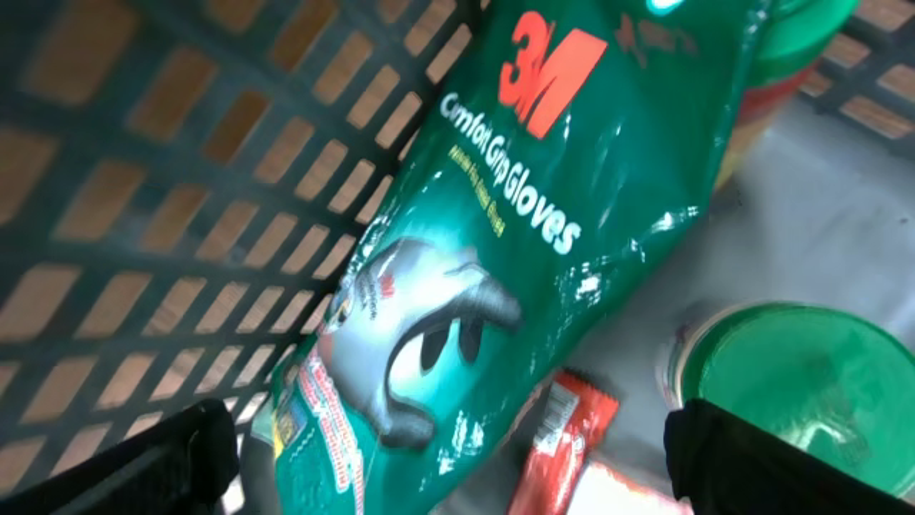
Query: Which way, and how far, should the hand shift sideways to be centered on the red-and-white packet at pixel <582, 408>, in mm? Tell me briefly.
Result: It comes to 62 millimetres to the right.
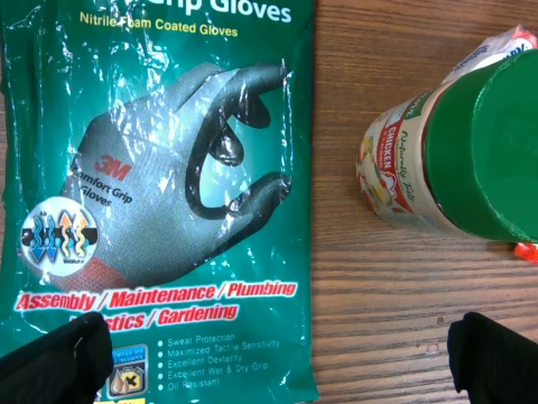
Query: Which way, and how far, should the hand shift sideways to be centered on the green-lidded jar at pixel <492, 158>, in mm? Tell me briefly.
Result: It comes to 67 millimetres to the right.
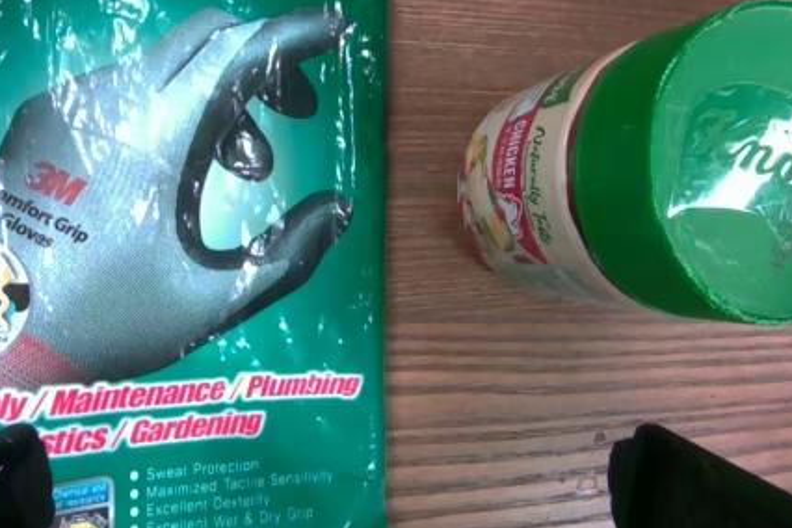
Query: Which way, and how far, should the hand shift sideways to be centered on the green-lidded jar at pixel <683, 179>, in mm? Tell me briefly.
Result: It comes to 67 millimetres to the right.
